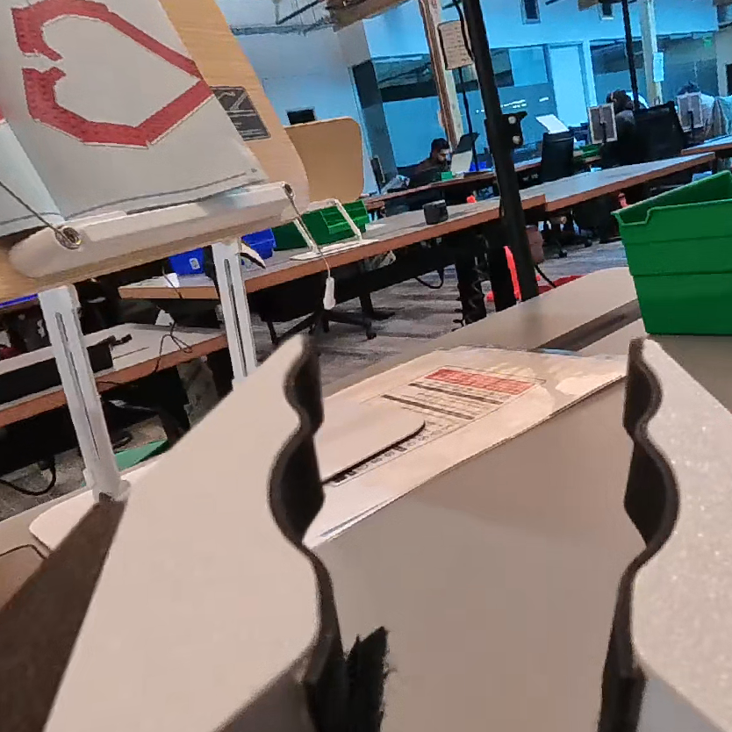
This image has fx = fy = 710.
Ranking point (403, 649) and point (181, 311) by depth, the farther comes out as point (181, 311).
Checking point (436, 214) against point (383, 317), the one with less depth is point (436, 214).
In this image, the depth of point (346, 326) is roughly 4.97 meters.
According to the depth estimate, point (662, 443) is 0.10 meters from the camera.
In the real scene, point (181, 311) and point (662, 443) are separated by 2.19 meters, point to point.
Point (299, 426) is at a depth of 0.11 meters.
